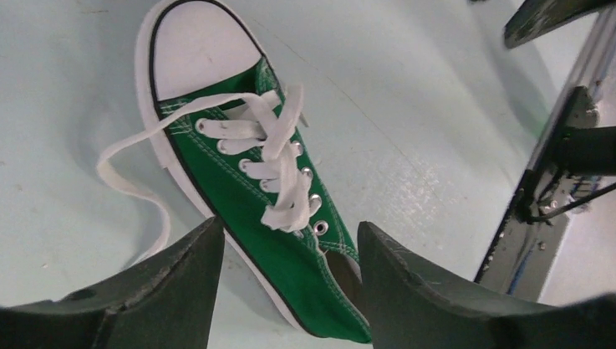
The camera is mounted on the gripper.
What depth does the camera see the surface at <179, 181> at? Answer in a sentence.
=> The surface at <179, 181> has a depth from the camera of 228 mm.
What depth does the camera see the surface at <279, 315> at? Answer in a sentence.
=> The surface at <279, 315> has a depth from the camera of 280 mm.
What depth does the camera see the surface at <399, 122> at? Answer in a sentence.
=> The surface at <399, 122> has a depth from the camera of 348 mm.
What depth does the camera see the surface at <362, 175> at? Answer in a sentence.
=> The surface at <362, 175> has a depth from the camera of 324 mm.
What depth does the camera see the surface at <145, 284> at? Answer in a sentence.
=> The surface at <145, 284> has a depth from the camera of 79 mm.
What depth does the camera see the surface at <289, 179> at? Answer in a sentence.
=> The surface at <289, 179> has a depth from the camera of 200 mm.
